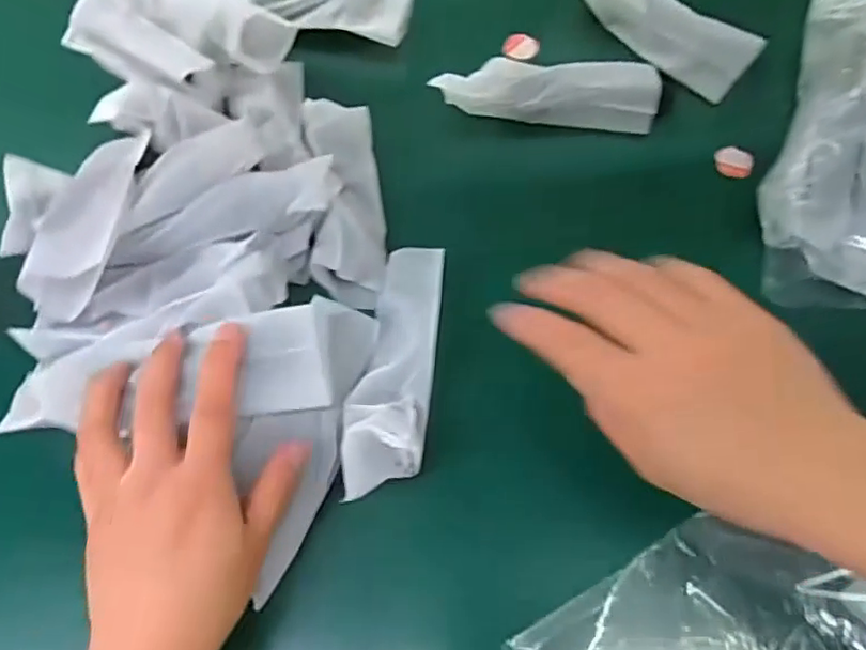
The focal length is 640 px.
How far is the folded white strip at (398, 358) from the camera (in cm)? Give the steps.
Opposite edges: (404, 248), (372, 491)
True span ≈ 13.2 cm
Span in pixels = √((404 - 372)² + (491 - 248)²) = 245 px
Distance from the camera = focal length · true span / span in pixels = 640 · 13.2 / 245 = 34.5 cm
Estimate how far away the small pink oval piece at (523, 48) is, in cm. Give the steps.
Opposite edges: (502, 47), (539, 47)
True span ≈ 2.8 cm
Span in pixels = 539 - 502 = 37 px
Distance from the camera = focal length · true span / span in pixels = 640 · 2.8 / 37 = 48.4 cm
